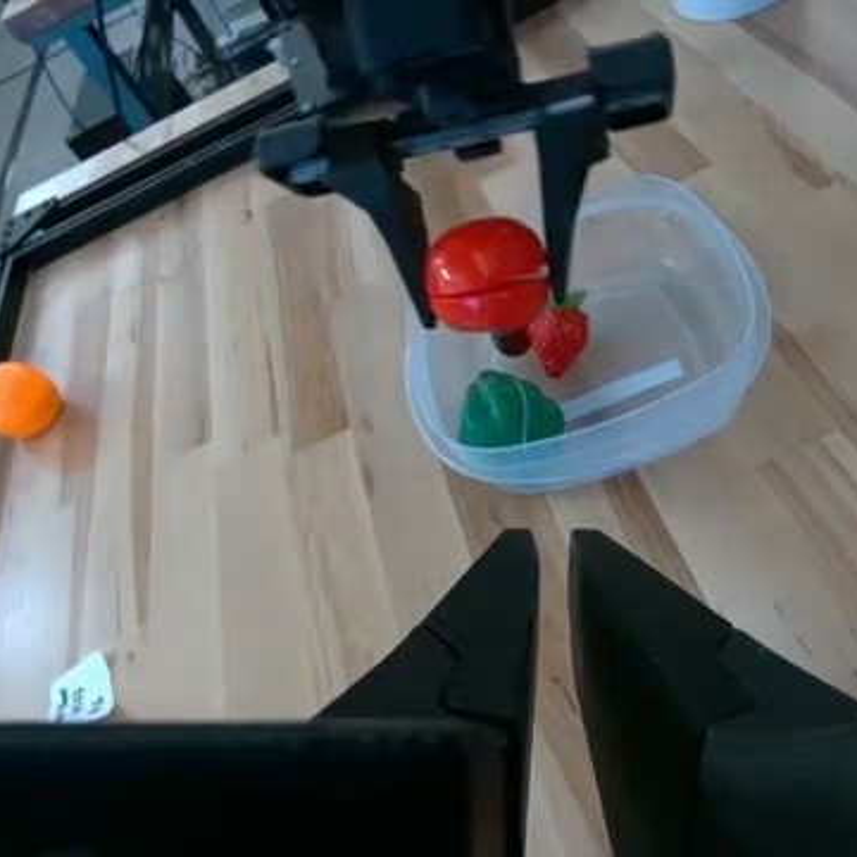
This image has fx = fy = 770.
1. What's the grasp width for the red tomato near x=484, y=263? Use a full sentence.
The red tomato near x=484, y=263 has a width of 4.6 centimeters.
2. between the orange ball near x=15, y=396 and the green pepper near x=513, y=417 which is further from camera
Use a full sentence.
Checking the orange ball near x=15, y=396 against the green pepper near x=513, y=417, the farther from the camera turns out to be the orange ball.
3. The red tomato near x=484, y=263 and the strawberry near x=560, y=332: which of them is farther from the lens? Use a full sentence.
Between the red tomato near x=484, y=263 and the strawberry near x=560, y=332, the greater distance from the camera belongs to the strawberry.
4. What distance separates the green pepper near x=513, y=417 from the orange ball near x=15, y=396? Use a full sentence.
The estimated distance from the orange ball near x=15, y=396 to the green pepper near x=513, y=417 is 37.0 centimeters.
